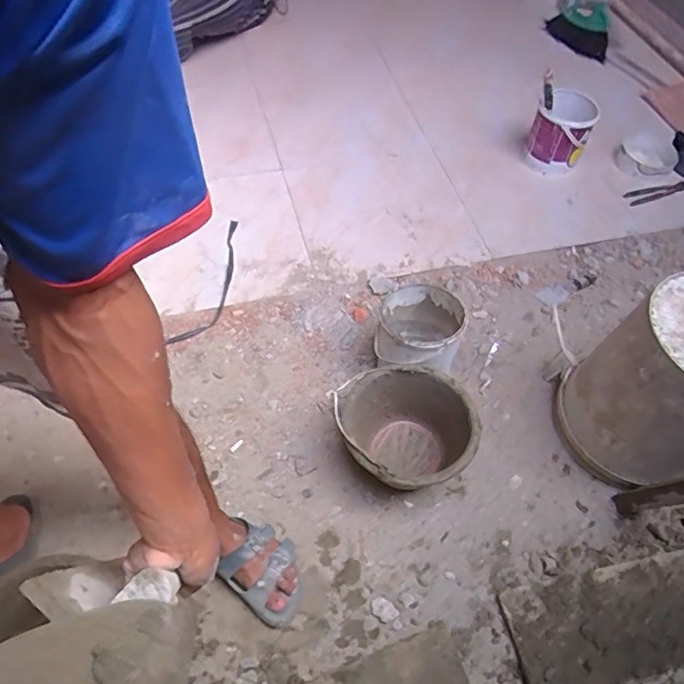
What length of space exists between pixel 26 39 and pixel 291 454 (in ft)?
3.078

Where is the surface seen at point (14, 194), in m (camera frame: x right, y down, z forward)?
(-0.162, -0.073, 0.278)

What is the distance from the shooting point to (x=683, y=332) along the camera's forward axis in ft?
2.624

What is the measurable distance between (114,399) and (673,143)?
1586 mm

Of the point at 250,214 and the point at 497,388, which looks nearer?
the point at 497,388

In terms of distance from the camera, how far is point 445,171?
1481 mm

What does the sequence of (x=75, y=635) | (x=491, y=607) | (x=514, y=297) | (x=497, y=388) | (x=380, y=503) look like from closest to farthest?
(x=75, y=635) → (x=491, y=607) → (x=380, y=503) → (x=497, y=388) → (x=514, y=297)

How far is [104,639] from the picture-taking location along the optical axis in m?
0.390

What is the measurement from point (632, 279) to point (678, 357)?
63.7 cm

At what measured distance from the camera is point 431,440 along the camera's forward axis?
107.4 centimetres

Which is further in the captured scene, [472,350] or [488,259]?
[488,259]

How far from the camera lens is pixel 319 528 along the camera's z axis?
0.975 metres

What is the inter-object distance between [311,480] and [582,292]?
31.69 inches

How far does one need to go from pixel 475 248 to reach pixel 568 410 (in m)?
0.550

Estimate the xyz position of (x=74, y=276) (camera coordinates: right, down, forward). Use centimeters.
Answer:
(-15.9, -3.8, 32.9)

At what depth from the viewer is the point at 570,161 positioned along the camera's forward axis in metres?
1.554

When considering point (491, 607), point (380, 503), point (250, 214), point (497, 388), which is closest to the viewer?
point (491, 607)

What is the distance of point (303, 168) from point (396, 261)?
0.416 metres

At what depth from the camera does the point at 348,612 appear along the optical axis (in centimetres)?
89.8

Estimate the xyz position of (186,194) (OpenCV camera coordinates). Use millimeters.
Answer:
(-101, -96, 358)

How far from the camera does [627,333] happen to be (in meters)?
0.859

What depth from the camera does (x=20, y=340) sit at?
0.564 meters

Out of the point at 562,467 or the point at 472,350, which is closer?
the point at 562,467
